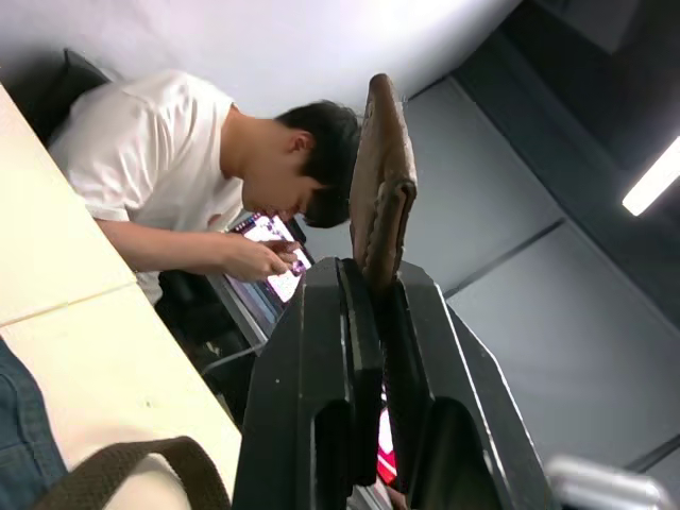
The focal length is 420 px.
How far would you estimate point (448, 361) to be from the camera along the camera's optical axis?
0.06 meters

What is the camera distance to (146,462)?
340 mm

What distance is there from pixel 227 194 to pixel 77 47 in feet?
1.20

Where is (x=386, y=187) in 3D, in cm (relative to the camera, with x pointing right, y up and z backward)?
(0.7, 1.0, -6.6)

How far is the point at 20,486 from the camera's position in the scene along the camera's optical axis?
227 millimetres

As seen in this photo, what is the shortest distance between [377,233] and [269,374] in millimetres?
28

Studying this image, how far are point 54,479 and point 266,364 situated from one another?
271 mm

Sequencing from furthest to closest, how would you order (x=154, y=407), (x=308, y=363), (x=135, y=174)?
(x=135, y=174) > (x=154, y=407) > (x=308, y=363)

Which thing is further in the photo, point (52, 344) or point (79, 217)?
point (79, 217)

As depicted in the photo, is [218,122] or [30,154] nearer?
[30,154]

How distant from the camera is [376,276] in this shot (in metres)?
0.07

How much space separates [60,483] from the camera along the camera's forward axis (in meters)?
0.24

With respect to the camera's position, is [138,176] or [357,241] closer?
[357,241]

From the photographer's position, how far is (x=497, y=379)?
0.204ft

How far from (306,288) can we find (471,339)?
0.03m

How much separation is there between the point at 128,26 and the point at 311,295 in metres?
0.90

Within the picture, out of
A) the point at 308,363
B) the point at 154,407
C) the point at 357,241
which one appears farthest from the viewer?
the point at 154,407

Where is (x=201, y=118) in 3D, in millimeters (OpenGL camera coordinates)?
(-237, 232, -722)

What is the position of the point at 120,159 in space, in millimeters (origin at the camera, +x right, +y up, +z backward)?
(-338, 144, -646)

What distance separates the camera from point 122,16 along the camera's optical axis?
2.452ft

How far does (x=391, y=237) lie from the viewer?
70 mm

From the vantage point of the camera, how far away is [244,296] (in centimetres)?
126.8

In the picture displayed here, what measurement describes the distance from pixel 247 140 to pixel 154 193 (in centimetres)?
18.9
